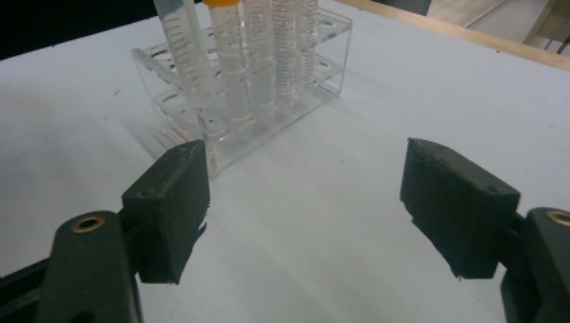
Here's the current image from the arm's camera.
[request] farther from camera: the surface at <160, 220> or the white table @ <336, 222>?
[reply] white table @ <336, 222>
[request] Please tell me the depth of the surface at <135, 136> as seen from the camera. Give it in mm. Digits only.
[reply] 252
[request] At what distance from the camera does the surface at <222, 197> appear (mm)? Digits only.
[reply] 208
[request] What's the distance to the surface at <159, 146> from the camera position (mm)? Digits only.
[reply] 245
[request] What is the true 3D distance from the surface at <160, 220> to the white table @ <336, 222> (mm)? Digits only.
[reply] 142
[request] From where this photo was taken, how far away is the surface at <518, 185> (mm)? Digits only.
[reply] 216
